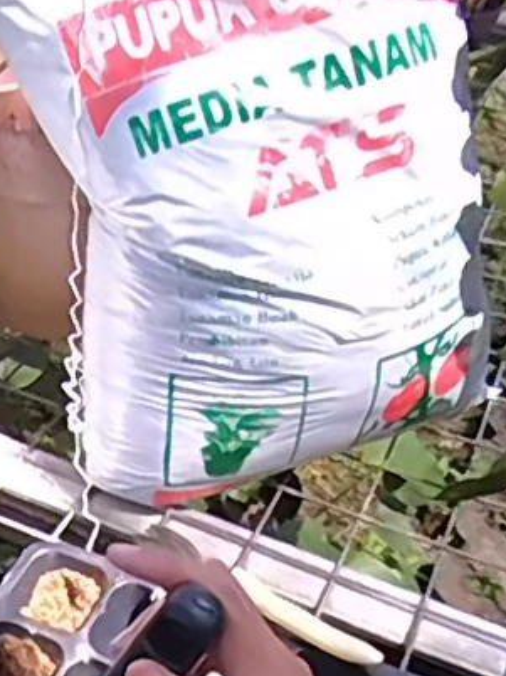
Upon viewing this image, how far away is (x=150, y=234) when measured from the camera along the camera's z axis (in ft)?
1.618

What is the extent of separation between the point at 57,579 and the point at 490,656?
0.250 m

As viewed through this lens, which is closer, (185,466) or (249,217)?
(249,217)

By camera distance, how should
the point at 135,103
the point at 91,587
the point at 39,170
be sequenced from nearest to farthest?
the point at 135,103 < the point at 91,587 < the point at 39,170

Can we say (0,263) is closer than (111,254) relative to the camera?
No

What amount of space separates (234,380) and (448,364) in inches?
5.82

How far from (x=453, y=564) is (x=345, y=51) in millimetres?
1345

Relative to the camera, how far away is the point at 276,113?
490mm

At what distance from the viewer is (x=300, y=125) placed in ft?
1.616

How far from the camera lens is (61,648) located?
488mm

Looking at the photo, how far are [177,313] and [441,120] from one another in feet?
0.595

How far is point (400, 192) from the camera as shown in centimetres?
52.5

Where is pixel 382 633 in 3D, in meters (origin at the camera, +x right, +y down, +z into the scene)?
(0.075, 0.171, 0.540)

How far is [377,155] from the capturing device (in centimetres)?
51.4

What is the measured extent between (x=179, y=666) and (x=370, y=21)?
34.9 cm

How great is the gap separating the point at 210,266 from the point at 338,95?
0.110m

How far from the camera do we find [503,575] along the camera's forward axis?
1659 mm

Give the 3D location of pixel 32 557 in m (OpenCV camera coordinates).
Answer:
(-0.127, 0.127, 0.526)

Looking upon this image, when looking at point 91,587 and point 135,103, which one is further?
point 91,587

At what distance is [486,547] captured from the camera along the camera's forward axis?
1.682 metres

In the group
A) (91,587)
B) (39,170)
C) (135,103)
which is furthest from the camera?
(39,170)

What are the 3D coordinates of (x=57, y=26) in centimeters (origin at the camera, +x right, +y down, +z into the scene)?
(-9.9, -15.8, 47.8)

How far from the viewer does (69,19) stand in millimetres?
477
